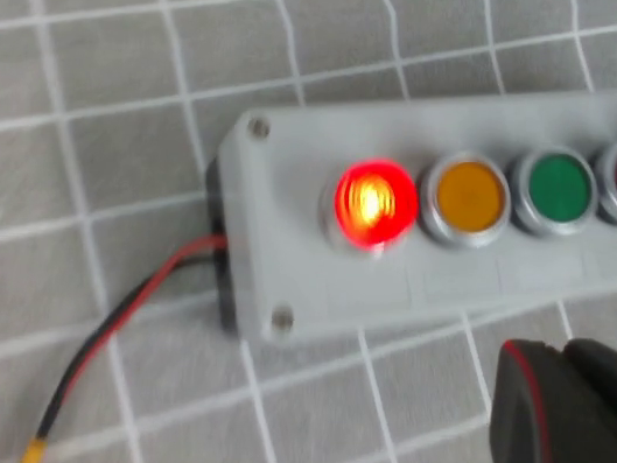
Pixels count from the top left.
> Depth to pixel 560,285, please. Measure in inches.
9.3 inches
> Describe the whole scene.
A control box with a row of round, coloured controls sits on a grey tiled surface with pale lines, running off the right side of the view. Red and black wires come out of its left end, and a dark object with a red edge shows in the lower right corner.
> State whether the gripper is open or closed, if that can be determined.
It can't be determined, because only a dark part at the lower right edge is in view.
> Ranking pixel 388,177 and pixel 233,398 by distance from the camera, which comes out farther?
pixel 233,398
> what depth is the lit button at 377,203 at
Measure in inches.
8.2 inches
> depth of the box at 303,272
Measure in inches.
8.4 inches
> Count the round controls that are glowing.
One round control is glowing.
